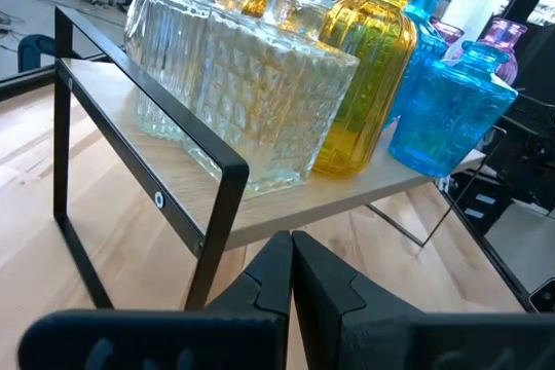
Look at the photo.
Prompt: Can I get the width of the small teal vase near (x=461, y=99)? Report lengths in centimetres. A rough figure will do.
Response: about 6 centimetres

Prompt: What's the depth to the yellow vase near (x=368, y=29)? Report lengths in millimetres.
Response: about 167 millimetres

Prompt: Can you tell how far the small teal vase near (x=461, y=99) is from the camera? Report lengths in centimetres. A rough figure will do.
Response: about 24 centimetres

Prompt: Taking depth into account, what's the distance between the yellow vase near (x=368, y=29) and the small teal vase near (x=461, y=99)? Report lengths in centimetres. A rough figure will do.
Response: about 12 centimetres

